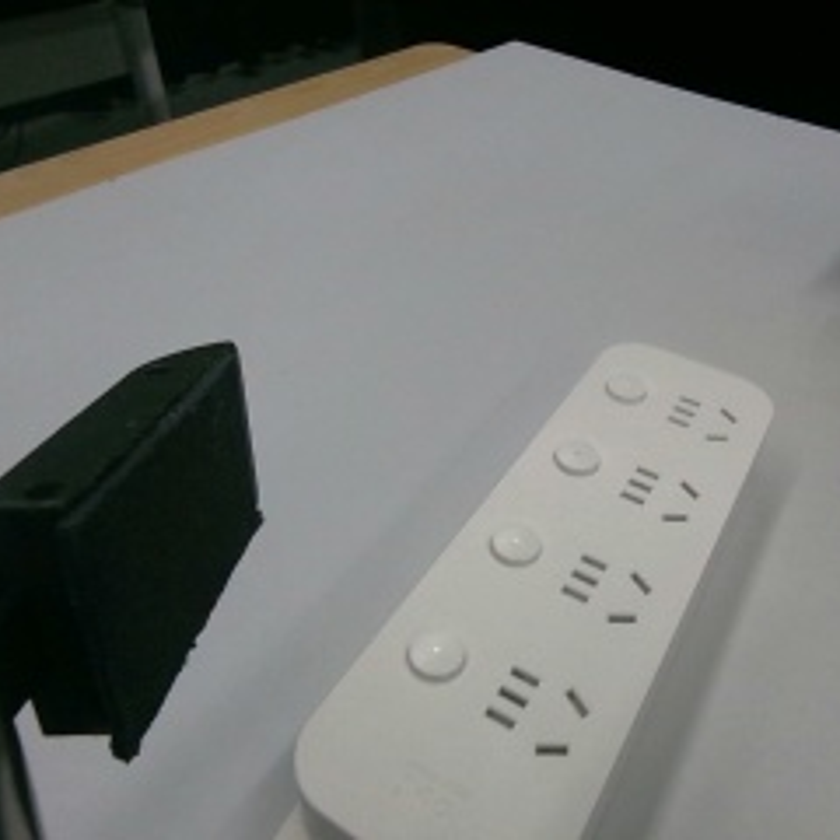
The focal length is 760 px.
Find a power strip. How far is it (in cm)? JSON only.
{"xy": [470, 726], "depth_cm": 17.8}
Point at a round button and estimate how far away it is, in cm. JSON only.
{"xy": [435, 652], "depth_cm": 19.0}
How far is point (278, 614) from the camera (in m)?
0.23
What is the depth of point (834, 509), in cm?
27.9
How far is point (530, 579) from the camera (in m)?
0.21
